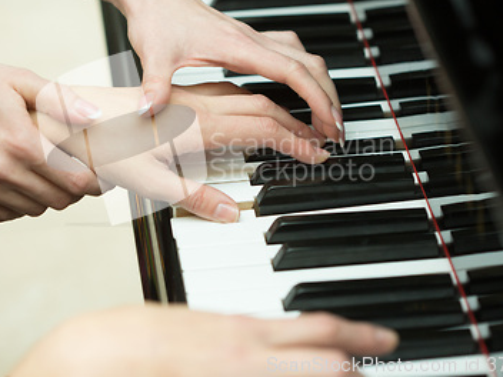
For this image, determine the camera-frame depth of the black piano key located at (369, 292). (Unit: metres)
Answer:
0.658 metres.
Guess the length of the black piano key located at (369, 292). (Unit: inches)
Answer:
3.7 inches.
